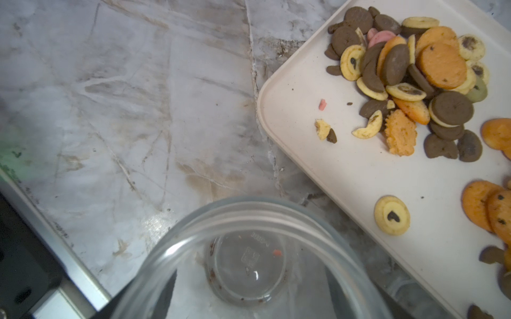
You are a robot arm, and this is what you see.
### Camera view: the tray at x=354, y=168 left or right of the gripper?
Right.

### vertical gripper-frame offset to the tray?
Up: 0.007 m.

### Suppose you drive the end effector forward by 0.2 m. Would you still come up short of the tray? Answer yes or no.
No.

